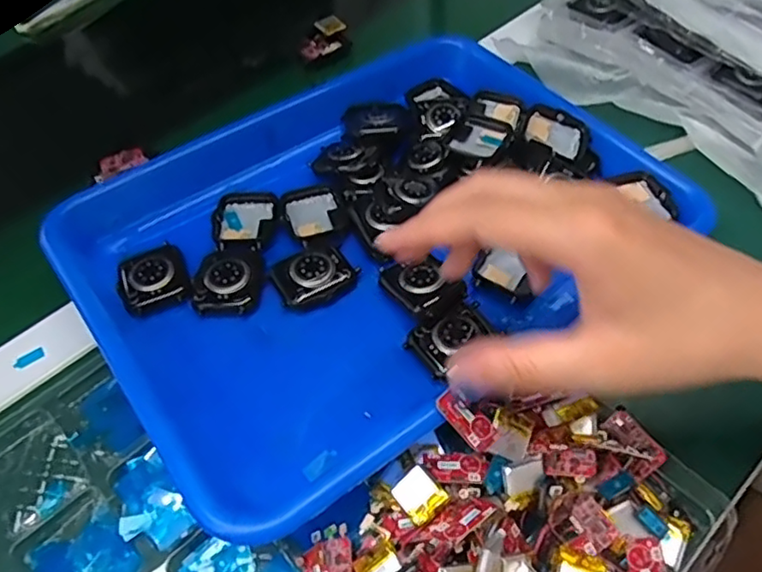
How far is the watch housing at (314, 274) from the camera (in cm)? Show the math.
Endpoints: (285, 305), (358, 270)
Actual size ≈ 4.5 cm
Size in the image = √((358 − 285)² + (305 − 270)²) = 81 px
Focal length ≈ 620 px
Depth = focal length × actual size / size in the image = 620 × 4.5 / 81 = 34.4 cm
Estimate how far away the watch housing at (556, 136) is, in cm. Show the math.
Endpoints: (527, 116), (586, 147)
Actual size ≈ 4.3 cm
Size in the image = √((586 − 527)² + (147 − 116)²) = 67 px
Depth = focal length × actual size / size in the image = 620 × 4.3 / 67 = 39.8 cm
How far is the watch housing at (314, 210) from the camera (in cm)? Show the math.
Endpoints: (282, 214), (347, 214)
Actual size ≈ 3.9 cm
Size in the image = 347 − 282 = 65 px
Depth = focal length × actual size / size in the image = 620 × 3.9 / 65 = 37.2 cm
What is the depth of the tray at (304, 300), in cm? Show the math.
Endpoints: (174, 484), (702, 188)
Actual size ≈ 35.6 cm
Size in the image = √((702 − 174)² + (484 − 188)²) = 605 px
Depth = focal length × actual size / size in the image = 620 × 35.6 / 605 = 36.5 cm
